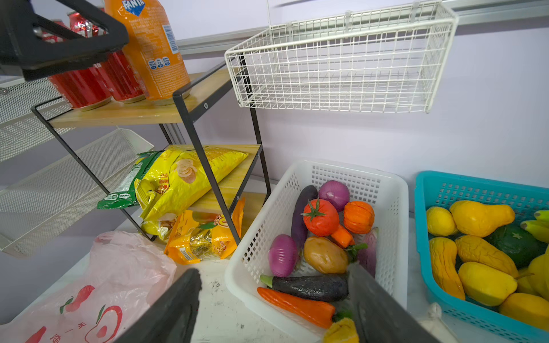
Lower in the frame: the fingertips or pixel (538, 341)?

Pixel (538, 341) is lower in the frame.

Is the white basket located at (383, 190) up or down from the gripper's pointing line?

To aim directly at the white basket located at (383, 190), the end effector must shift, in its own frame, down.

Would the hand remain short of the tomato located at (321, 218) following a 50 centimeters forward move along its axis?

no

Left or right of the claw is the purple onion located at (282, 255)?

Relative to my fingers, the purple onion located at (282, 255) is on my right.

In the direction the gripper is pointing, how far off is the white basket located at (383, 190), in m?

Along where the gripper points, the separation between its tips and the white basket located at (383, 190) is 0.309 meters.

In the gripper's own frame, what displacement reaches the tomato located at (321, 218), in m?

The hand-frame displacement from the fingertips to the tomato located at (321, 218) is 0.107 meters right, 0.180 meters down and 0.245 meters forward.

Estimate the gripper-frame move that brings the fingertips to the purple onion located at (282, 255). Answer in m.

The TCP reaches the purple onion located at (282, 255) after a tool-frame translation of 0.025 meters right, 0.223 meters down and 0.196 meters forward.

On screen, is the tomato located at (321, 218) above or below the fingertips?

In the image, the tomato located at (321, 218) is above the fingertips.

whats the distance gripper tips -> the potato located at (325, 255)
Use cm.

The straight-line distance between the gripper tips and the potato located at (325, 255) is 31.6 centimeters.

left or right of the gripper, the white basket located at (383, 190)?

In this image, the white basket located at (383, 190) sits on the gripper's right.

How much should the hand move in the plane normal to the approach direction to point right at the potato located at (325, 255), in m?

The in-plane displacement from the gripper axis to the potato located at (325, 255) amounts to 0.108 meters right and 0.223 meters down.

